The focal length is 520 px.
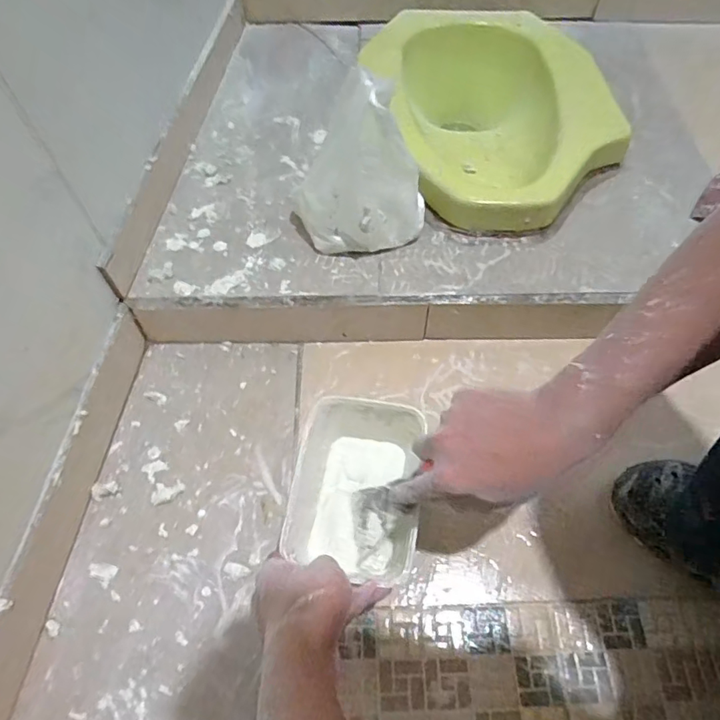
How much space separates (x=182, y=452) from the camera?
579mm

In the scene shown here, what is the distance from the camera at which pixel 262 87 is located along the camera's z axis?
82.6 centimetres

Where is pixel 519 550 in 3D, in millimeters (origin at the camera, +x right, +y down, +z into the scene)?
(162, 194, 524)

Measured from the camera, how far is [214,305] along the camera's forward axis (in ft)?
1.988

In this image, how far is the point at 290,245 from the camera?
0.643 meters

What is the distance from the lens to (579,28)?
0.946 m

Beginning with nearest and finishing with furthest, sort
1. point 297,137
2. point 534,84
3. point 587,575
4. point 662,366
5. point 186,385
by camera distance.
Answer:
1. point 662,366
2. point 587,575
3. point 186,385
4. point 297,137
5. point 534,84

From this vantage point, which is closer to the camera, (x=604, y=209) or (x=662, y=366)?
(x=662, y=366)

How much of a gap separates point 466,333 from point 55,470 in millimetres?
468

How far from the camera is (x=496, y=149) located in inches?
30.62

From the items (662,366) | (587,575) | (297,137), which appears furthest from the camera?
(297,137)

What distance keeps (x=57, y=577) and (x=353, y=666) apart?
296mm

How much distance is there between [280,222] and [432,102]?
0.456m

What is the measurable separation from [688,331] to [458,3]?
85.8 centimetres

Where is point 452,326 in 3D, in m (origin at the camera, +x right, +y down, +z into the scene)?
(0.112, -0.040, 0.633)

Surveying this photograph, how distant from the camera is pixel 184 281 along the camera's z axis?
2.016ft

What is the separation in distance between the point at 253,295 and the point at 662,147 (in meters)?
0.617

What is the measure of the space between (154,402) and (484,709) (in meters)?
0.464

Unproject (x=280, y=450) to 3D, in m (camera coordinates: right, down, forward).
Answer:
(-0.088, 0.101, 0.580)

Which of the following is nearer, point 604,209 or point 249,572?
point 249,572

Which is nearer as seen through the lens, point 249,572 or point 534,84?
point 249,572

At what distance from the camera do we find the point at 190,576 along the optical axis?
51.2cm

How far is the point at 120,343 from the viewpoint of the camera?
59.2 cm
